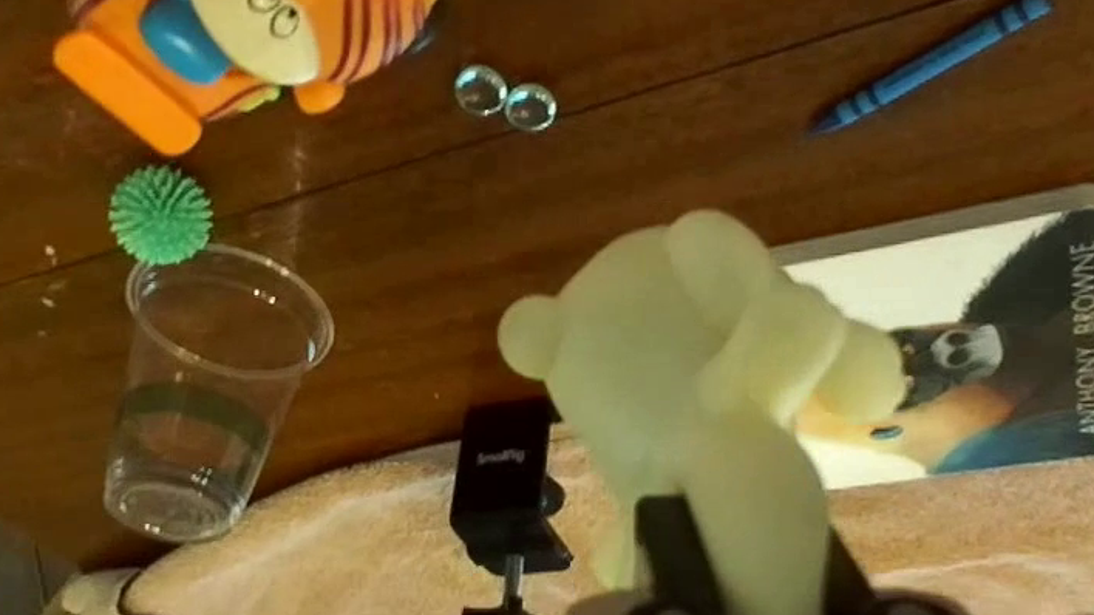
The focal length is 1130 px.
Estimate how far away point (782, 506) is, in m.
0.149
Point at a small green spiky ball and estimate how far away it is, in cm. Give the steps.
Location: (159, 214)
Opposite edges: (137, 169), (183, 260)
Size in the image = sqrt((183 - 137)^2 + (260 - 169)^2) = 102 px
True size: about 3.8 cm
Distance = focal length * true size / size in the image = 1130 * 3.8 / 102 = 42.1 cm
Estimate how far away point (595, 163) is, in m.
0.426
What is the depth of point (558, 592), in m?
0.725
